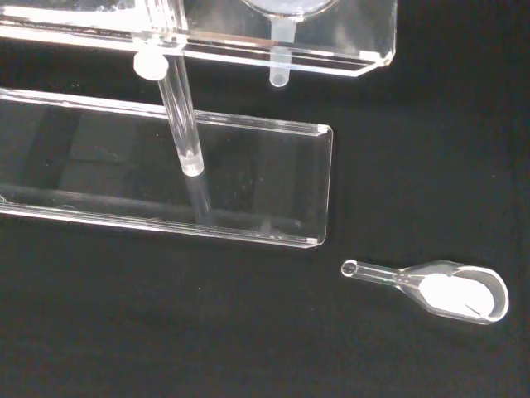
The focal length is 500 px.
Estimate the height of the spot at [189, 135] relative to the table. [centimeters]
Relative to the table, the height of the spot at [189, 135] is 5.9 centimetres.
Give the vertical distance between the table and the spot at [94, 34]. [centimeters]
Relative to the table, the height of the spot at [94, 34] is 18.0 centimetres.
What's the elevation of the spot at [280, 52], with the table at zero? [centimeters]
The spot at [280, 52] is 18.0 centimetres above the table.
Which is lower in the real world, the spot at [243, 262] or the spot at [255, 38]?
Of the spot at [243, 262] and the spot at [255, 38], the spot at [243, 262] is lower.
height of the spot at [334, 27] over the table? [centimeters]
Measured up from the table, the spot at [334, 27] is at 18.5 centimetres.
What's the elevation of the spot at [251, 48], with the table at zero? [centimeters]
The spot at [251, 48] is 18.0 centimetres above the table.
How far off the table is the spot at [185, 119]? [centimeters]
Relative to the table, the height of the spot at [185, 119] is 7.8 centimetres.
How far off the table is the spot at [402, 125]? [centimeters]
Measured up from the table, the spot at [402, 125] is at 0.0 centimetres.
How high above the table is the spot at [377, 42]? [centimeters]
The spot at [377, 42] is 18.5 centimetres above the table.
